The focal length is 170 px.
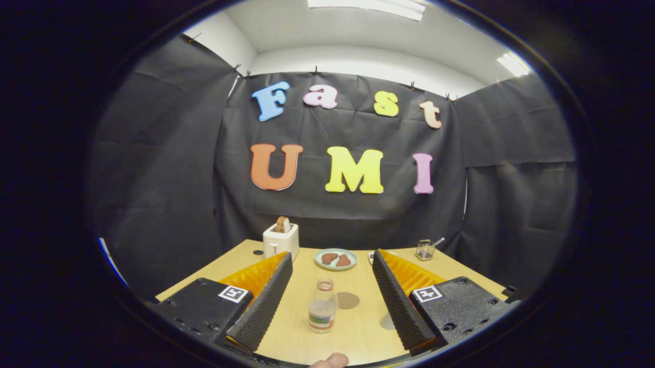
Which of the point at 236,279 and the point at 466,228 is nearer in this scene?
the point at 236,279

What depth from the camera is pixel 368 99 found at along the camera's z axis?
101.3cm

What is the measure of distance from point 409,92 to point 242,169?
4.645ft

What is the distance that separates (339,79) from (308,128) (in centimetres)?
55.2

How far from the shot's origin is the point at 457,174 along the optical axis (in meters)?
1.014

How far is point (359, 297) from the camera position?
0.436 m

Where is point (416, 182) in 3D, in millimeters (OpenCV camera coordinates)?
(555, -59, 1008)

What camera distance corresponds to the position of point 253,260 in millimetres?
639

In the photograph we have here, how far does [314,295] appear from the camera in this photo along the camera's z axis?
278 mm

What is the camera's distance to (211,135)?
31.01 inches

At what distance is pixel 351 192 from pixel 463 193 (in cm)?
90.6

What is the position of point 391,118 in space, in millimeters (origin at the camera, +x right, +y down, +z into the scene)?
(417, -583, 1028)

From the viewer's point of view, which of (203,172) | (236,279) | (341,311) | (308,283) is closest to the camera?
(236,279)

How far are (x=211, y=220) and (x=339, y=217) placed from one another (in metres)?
0.805

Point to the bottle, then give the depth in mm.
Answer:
(322,306), 256 mm

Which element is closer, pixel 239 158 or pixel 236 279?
pixel 236 279

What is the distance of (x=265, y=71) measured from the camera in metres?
0.966

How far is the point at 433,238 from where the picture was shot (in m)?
1.012
